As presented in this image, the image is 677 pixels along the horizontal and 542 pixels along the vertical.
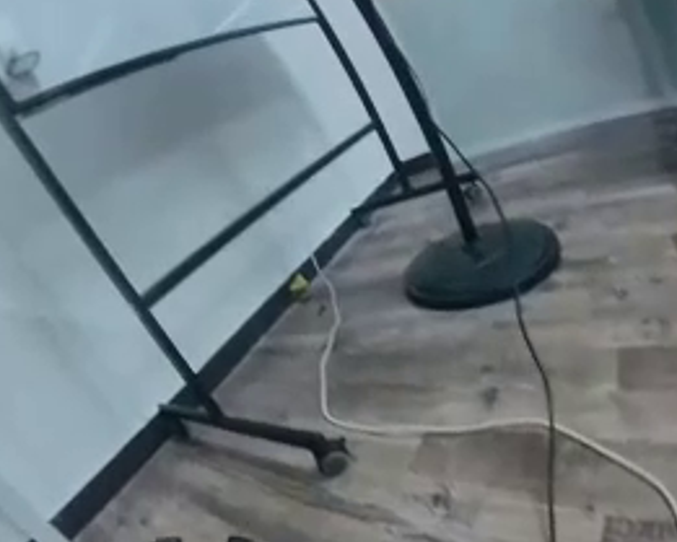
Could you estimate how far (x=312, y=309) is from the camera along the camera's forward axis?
1.325 metres

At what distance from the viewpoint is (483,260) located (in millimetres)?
1044

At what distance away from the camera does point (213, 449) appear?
2.715 ft

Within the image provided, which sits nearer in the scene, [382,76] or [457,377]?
[457,377]

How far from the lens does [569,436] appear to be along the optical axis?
545 mm

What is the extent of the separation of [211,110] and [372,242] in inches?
31.41

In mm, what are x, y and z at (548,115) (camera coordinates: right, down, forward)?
(1064, -775, 1954)

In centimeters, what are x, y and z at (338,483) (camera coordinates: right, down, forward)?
(1.6, 36.0, 62.4)

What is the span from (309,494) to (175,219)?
85.9cm

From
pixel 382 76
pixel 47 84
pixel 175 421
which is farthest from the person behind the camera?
pixel 382 76

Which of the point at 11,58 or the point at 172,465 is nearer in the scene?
the point at 11,58

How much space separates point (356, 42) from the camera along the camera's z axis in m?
2.039

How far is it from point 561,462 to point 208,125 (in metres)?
1.311

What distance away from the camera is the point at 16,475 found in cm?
60.7

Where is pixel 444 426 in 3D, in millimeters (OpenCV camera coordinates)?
(192, 258, 660)

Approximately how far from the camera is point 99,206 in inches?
36.11

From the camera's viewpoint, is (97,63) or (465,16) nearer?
(97,63)

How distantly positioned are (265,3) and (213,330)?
107.9 centimetres

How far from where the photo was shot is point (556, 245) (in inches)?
39.51

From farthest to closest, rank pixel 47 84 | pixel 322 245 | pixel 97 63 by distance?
pixel 322 245 > pixel 97 63 > pixel 47 84

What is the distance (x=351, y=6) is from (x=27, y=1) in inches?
72.09

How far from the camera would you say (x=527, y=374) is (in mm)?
692

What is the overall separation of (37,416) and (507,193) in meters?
1.677
